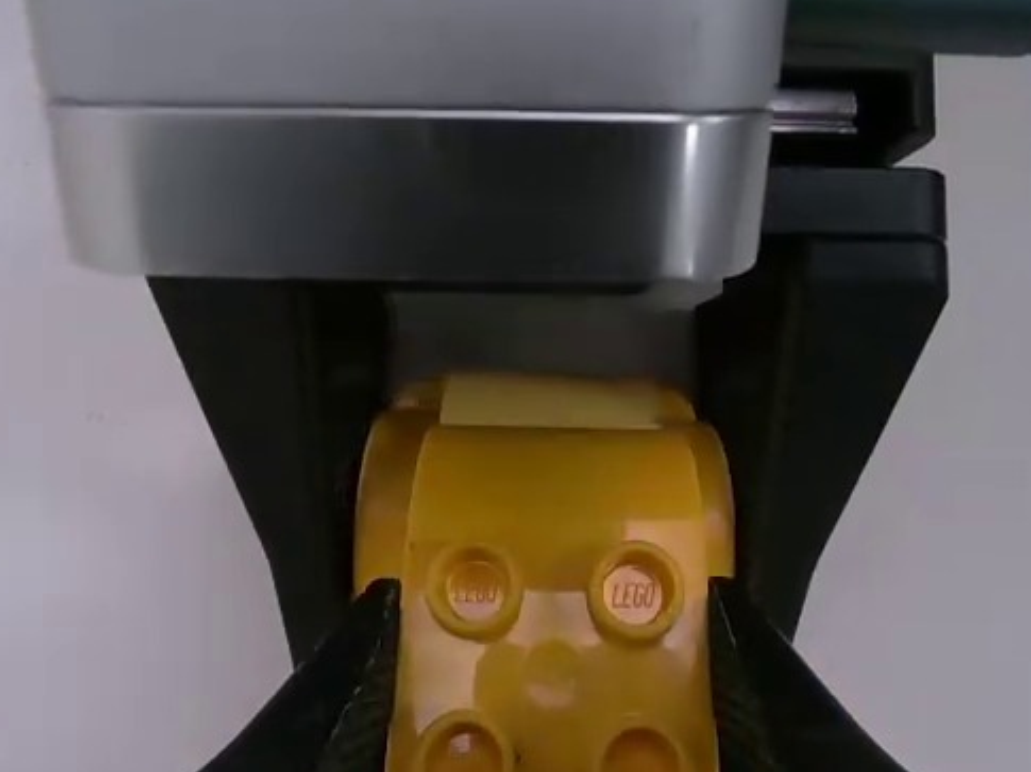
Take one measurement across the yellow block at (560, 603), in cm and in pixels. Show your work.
Actual size ~ 3.3 cm
Edge pixels: (402, 603), (704, 603)
Size in pixels = 704 - 402 = 302 px
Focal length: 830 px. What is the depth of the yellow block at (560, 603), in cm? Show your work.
Distance = focal length * actual size / size in pixels = 830 * 3.3 / 302 = 9.1 cm
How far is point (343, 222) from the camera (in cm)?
7.1
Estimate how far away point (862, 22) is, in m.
0.086
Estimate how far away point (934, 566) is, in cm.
15.0
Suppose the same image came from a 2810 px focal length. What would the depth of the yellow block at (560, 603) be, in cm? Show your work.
Distance = focal length * actual size / size in pixels = 2810 * 3.3 / 302 = 30.7 cm
